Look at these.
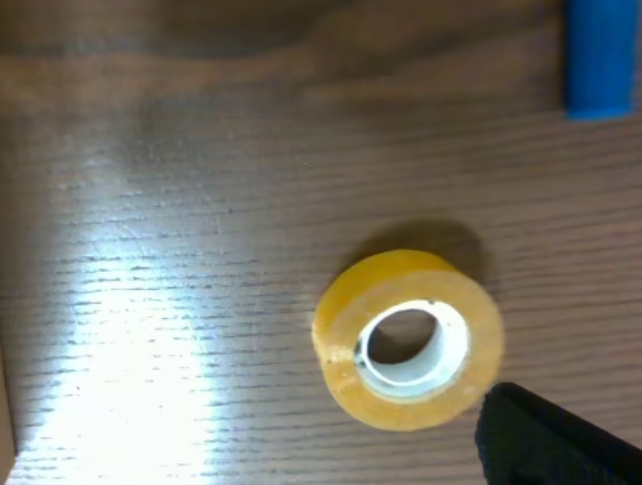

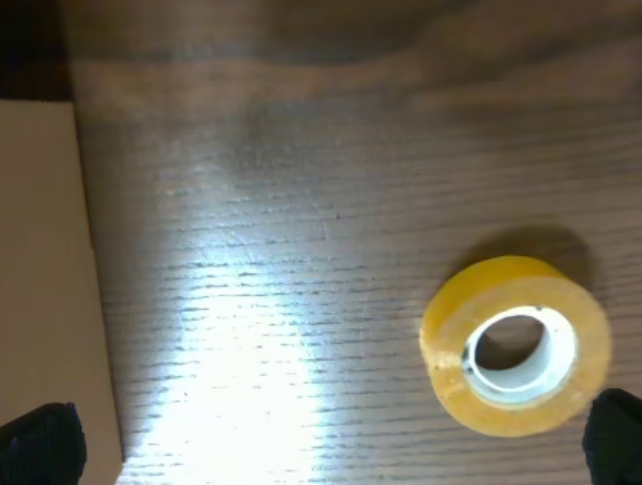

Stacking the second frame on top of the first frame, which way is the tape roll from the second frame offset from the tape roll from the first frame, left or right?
right

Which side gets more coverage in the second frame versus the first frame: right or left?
left

